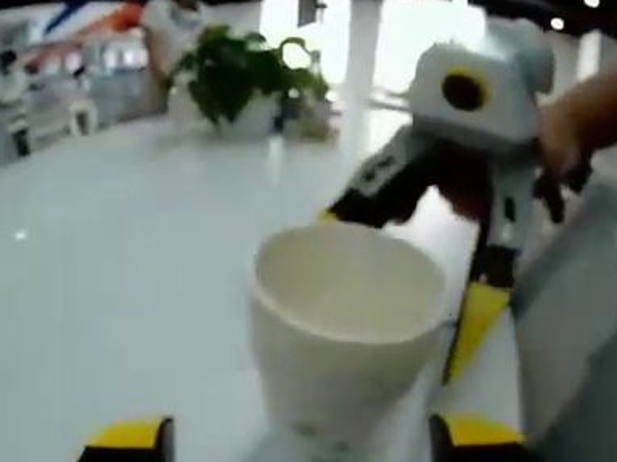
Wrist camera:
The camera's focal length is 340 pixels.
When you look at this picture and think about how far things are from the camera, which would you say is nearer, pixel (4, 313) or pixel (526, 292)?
pixel (4, 313)
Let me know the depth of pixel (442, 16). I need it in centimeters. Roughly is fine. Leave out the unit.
409
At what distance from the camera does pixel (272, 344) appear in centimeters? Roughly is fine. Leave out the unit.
10
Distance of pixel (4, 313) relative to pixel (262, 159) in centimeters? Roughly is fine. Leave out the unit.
53
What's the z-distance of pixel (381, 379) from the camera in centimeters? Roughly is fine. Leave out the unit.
10
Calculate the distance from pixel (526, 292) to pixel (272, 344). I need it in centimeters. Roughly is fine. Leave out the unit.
32
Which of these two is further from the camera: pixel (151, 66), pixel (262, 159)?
pixel (151, 66)
